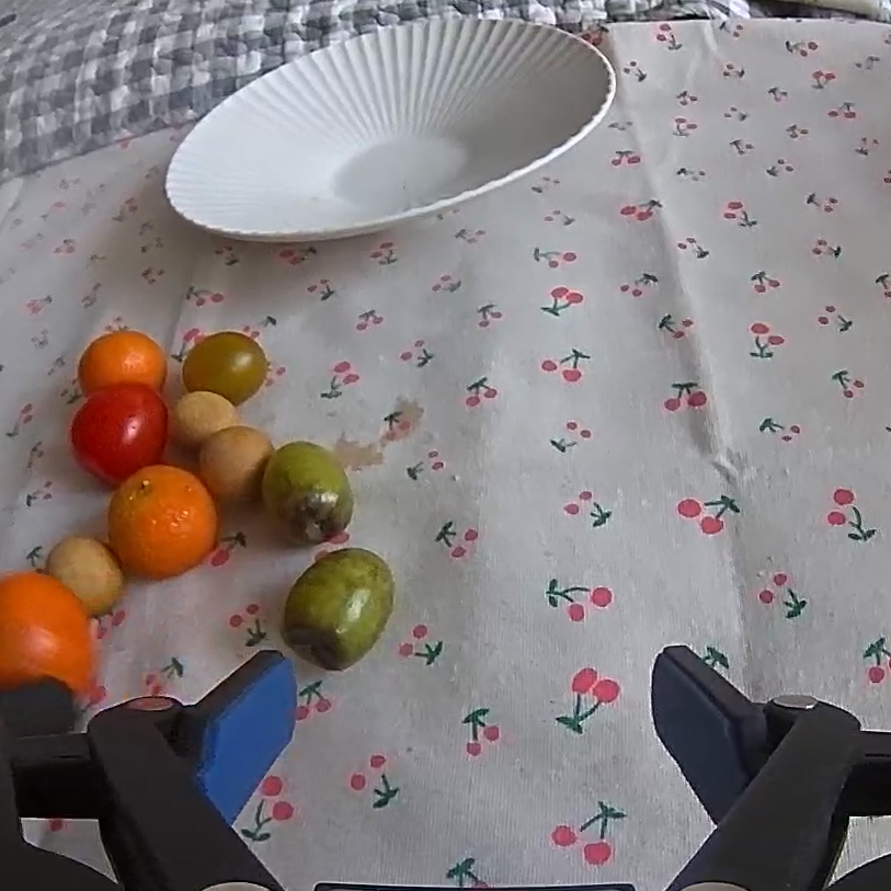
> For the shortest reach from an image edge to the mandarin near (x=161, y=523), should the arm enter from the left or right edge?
left
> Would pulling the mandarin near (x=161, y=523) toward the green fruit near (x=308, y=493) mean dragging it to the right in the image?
yes
